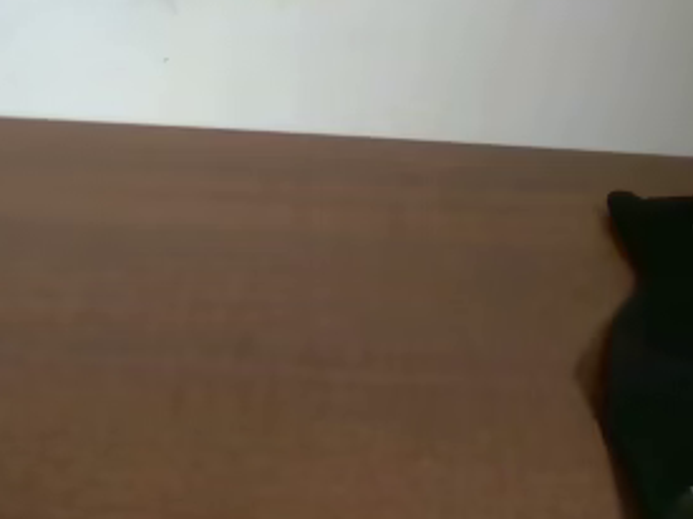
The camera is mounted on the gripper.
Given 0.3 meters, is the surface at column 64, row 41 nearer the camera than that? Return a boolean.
False
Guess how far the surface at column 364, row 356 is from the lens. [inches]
15.9 inches
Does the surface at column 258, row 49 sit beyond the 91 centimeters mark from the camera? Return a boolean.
False
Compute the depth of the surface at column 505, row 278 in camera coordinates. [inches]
18.8 inches
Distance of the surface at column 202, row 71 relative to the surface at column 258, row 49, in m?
0.045 meters
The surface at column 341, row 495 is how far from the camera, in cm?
32.8 centimeters
